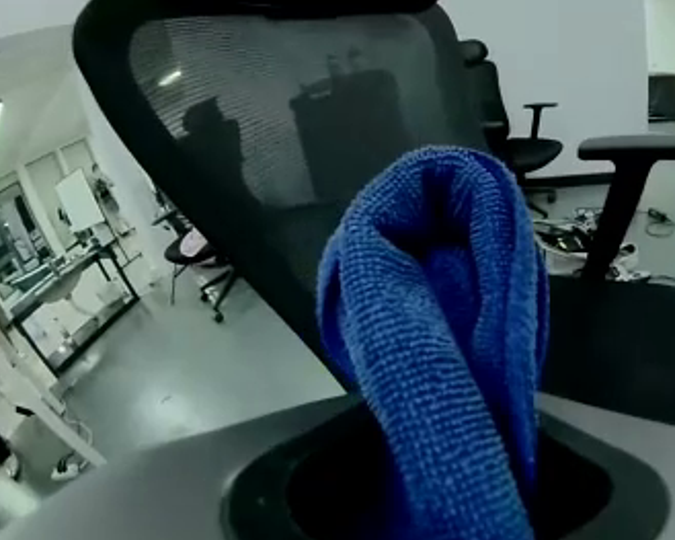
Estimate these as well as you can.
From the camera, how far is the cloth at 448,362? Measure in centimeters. Depth: 6.5 cm.
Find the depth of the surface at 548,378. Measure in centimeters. Approximately 36.0 cm.
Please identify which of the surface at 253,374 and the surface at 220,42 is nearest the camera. Should be the surface at 220,42.
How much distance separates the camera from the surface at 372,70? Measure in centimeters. Roughly 31.3 cm.
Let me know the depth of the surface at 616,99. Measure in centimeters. Somewhere near 129.9 cm.
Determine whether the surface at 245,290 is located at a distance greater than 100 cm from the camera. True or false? True.
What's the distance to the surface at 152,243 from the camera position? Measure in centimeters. It's 279.2 cm away.
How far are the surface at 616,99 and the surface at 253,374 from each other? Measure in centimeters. 272.3 cm or so.
